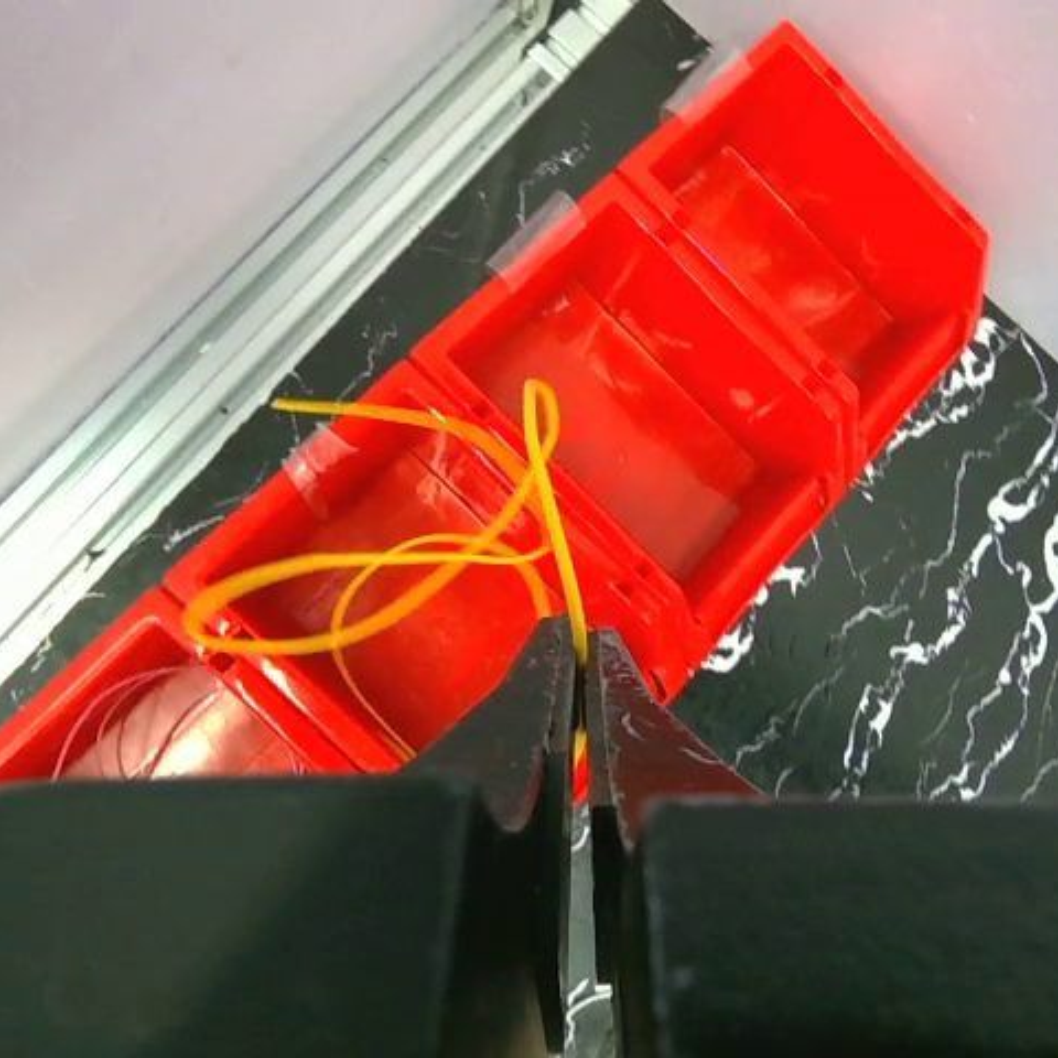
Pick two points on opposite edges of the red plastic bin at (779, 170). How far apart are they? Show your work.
True size ≈ 18.2 cm
Edges: (706, 90), (945, 367)
Size in pixels = sqrt((945 - 706)^2 + (367 - 90)^2) = 366 px
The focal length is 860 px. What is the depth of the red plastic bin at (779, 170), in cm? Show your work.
Distance from the camera = focal length * true size / size in pixels = 860 * 18.2 / 366 = 42.8 cm
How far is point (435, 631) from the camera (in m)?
0.391
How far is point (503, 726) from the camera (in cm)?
9.6
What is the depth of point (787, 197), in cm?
45.7
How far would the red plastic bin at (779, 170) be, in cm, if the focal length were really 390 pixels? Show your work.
Distance from the camera = focal length * true size / size in pixels = 390 * 18.2 / 366 = 19.4 cm
